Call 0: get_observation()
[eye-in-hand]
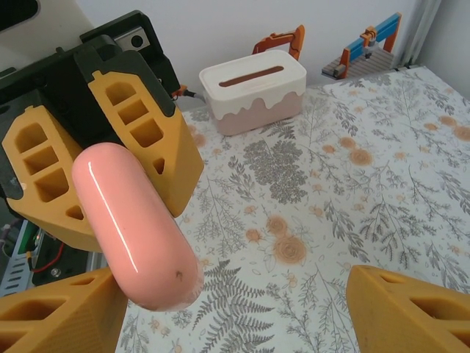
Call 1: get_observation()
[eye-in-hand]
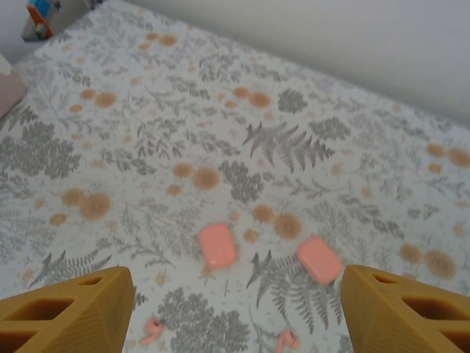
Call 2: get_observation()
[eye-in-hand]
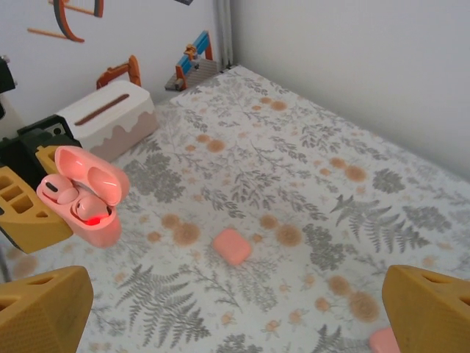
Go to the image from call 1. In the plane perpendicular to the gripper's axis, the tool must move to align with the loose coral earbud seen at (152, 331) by 10.4 centimeters left and 25.8 centimeters down.
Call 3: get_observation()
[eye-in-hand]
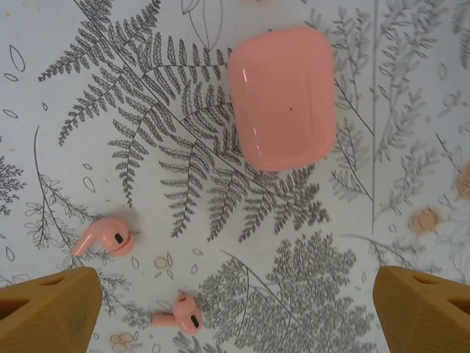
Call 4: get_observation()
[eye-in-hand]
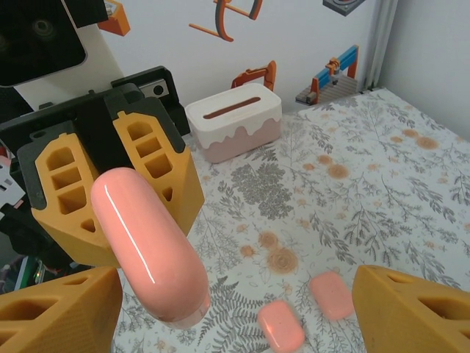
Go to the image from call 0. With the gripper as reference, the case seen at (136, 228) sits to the left.
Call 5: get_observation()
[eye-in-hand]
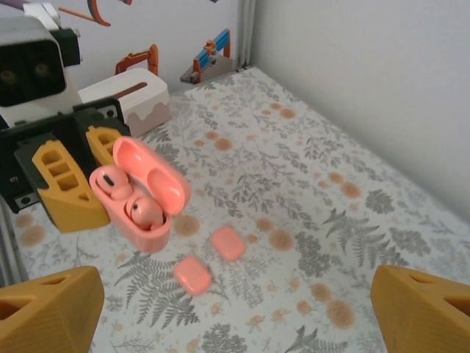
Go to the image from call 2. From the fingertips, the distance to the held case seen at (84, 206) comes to 11.8 centimeters.
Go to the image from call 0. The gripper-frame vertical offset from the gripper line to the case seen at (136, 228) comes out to 2.4 centimeters up.
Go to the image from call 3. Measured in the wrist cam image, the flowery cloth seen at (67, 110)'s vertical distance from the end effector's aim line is 4.2 centimeters up.
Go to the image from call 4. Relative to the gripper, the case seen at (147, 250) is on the left.
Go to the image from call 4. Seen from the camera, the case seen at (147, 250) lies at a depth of 8.4 centimeters.
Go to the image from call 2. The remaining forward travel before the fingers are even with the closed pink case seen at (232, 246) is 28.8 centimeters.
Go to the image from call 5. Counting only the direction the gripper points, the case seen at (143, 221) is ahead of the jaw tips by 6.1 centimeters.
